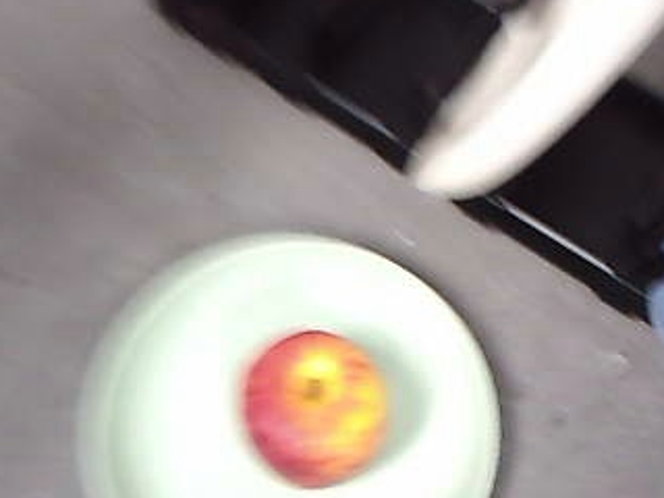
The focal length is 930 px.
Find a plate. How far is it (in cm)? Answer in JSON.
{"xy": [167, 459], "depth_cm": 46.9}
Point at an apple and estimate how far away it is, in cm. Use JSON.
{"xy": [314, 407], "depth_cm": 41.2}
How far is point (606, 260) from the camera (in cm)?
48.3
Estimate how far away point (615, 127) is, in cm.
52.3
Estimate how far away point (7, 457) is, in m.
0.48
